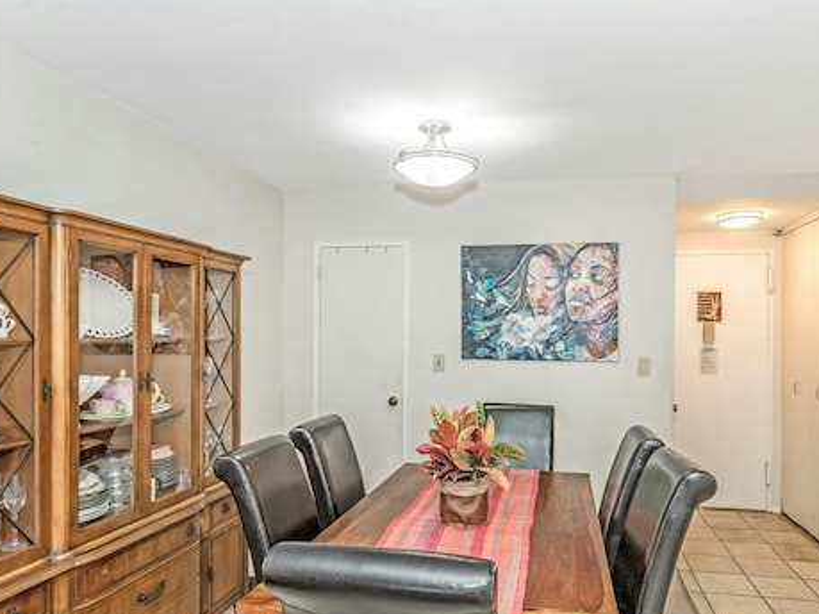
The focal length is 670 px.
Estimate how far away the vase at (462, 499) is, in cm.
213.9
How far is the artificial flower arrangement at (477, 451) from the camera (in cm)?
212.5
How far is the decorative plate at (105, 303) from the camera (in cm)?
243.8
